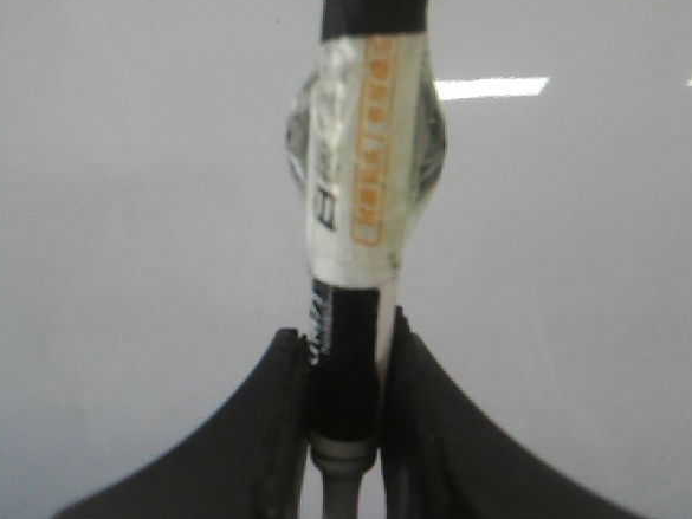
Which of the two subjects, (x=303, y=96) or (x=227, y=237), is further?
(x=227, y=237)

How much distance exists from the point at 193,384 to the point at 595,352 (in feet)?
0.71

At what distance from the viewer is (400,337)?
11.5cm

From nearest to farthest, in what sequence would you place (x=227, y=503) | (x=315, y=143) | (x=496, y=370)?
(x=227, y=503) → (x=315, y=143) → (x=496, y=370)

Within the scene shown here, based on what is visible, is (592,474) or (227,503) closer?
(227,503)

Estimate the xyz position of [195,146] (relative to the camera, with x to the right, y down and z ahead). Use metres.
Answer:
(-0.074, -0.056, 0.287)

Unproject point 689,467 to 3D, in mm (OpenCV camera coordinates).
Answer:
(195, 118, 335)

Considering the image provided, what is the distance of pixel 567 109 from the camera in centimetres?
29.2

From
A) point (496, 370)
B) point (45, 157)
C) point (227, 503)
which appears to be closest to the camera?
point (227, 503)

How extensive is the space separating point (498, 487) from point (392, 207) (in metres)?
0.04

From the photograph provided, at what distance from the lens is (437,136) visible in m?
0.09

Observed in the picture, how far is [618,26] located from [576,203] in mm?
89

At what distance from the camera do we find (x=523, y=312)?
12.35 inches

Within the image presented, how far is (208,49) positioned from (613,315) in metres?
0.25

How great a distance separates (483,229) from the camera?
0.30 metres

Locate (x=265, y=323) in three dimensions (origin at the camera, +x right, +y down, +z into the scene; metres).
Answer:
(-0.042, 0.034, 0.307)

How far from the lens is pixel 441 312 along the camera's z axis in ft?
1.02

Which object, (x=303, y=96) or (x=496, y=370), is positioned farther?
(x=496, y=370)

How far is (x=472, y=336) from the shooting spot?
316mm

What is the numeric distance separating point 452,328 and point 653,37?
0.18 metres

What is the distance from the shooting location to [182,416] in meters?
0.32

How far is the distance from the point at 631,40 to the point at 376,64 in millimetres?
259

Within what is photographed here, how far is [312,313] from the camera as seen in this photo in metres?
0.11
